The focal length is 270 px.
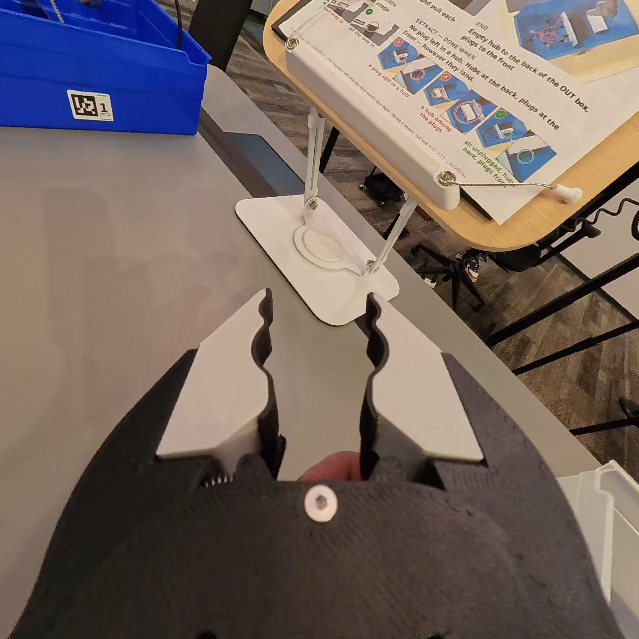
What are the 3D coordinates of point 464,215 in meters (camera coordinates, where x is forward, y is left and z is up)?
(0.212, -0.115, 0.082)

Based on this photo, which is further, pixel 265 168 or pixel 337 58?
pixel 265 168

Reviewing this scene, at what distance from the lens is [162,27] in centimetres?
38.7

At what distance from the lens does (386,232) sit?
202.4 centimetres

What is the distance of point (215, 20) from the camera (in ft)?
2.939

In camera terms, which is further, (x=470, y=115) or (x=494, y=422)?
(x=470, y=115)

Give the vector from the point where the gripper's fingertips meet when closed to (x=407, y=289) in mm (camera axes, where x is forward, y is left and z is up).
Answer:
(262, -136, 31)

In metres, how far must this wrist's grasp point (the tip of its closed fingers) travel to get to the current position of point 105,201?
0.290

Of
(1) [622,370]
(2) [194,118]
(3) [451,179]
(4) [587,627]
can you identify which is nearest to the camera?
(4) [587,627]

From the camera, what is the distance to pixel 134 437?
64mm

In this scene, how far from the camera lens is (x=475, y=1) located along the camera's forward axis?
0.222 meters

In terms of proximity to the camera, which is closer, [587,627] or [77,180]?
[587,627]

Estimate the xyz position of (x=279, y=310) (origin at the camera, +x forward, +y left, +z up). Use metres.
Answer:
(0.298, 0.045, 0.011)

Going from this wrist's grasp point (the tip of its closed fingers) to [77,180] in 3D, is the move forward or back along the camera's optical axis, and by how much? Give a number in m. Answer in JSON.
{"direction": "forward", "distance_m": 0.137}

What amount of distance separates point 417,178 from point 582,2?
17.7 cm

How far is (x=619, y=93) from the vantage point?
190 mm

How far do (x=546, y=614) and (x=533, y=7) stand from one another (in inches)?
14.22

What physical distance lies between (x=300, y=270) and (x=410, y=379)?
0.276m

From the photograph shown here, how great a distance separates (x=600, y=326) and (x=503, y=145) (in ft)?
12.220

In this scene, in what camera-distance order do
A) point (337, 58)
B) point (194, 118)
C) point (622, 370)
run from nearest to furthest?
point (337, 58)
point (194, 118)
point (622, 370)

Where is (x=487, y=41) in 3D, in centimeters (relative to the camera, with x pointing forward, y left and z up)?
(21.6, -13.5, 22.4)

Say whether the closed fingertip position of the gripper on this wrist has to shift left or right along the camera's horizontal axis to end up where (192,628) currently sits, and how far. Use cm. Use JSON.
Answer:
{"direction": "left", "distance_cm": 1.8}

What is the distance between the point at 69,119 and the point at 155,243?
0.201m

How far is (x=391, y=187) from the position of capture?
2323mm

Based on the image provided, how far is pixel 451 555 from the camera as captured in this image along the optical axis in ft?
0.143

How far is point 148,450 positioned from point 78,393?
0.605 feet

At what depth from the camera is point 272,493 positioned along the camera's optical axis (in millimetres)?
51
